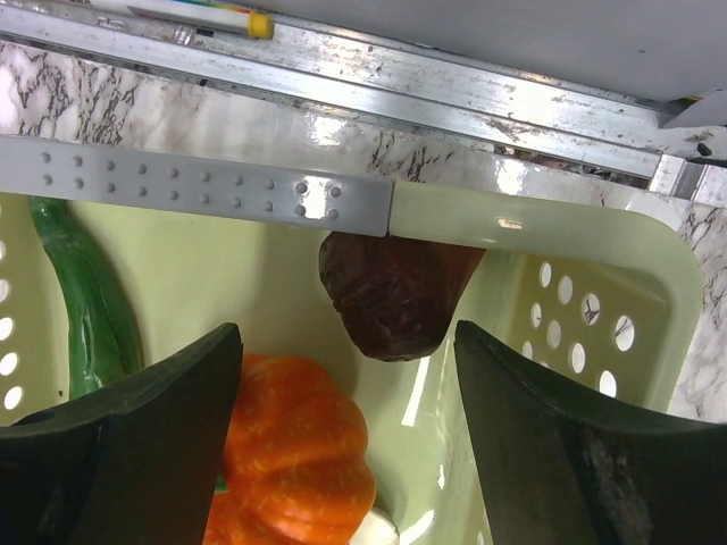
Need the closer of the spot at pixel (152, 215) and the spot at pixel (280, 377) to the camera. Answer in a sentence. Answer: The spot at pixel (280, 377) is closer to the camera.
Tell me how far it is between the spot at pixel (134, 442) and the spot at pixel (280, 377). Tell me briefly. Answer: roughly 6.4 cm
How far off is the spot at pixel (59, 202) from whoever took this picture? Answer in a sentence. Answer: The depth is 16.4 cm.
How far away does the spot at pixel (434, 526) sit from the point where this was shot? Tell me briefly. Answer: Approximately 20.6 cm.
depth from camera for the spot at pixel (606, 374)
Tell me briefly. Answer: Approximately 12.0 cm.
